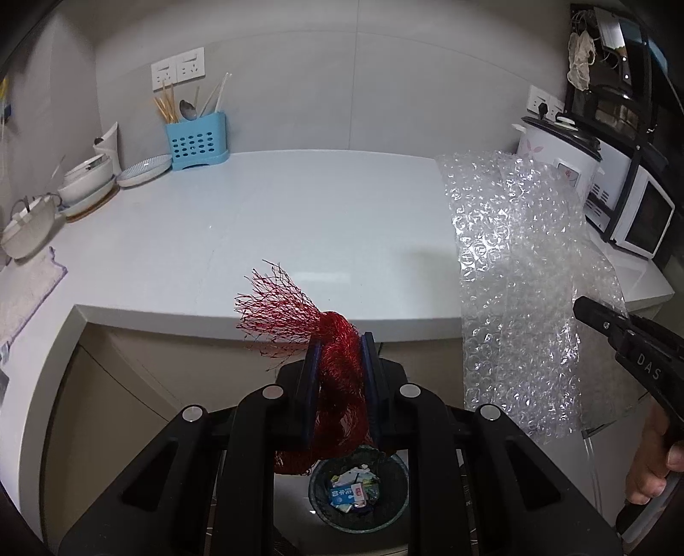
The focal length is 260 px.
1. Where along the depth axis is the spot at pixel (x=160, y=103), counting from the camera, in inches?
18.1 in.
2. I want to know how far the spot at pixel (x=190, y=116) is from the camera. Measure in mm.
456 mm.
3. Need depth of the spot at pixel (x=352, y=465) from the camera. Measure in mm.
720 mm.
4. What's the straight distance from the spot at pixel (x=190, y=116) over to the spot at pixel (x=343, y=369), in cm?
65.2 cm.
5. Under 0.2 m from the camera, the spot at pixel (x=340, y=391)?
Yes.
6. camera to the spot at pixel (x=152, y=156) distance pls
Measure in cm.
57.3 cm.
